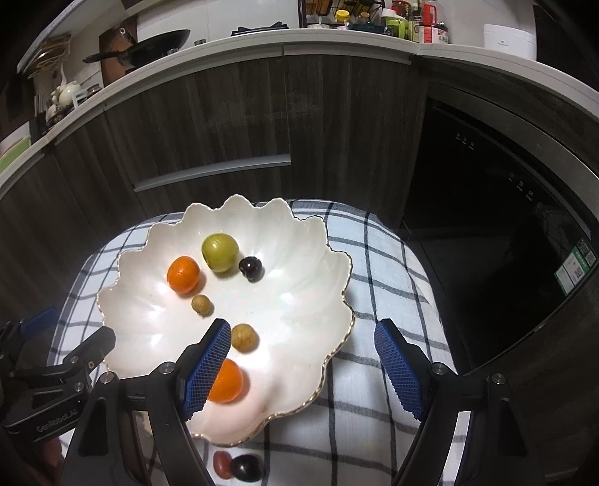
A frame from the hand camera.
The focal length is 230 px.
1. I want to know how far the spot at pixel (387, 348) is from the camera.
3.7 inches
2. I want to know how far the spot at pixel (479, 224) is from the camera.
15.4 inches
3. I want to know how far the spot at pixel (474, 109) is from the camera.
11.9 inches
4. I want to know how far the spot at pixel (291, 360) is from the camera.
7.8 inches
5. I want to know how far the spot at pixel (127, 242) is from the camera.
13.4 inches
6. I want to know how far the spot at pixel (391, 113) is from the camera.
21.4 inches
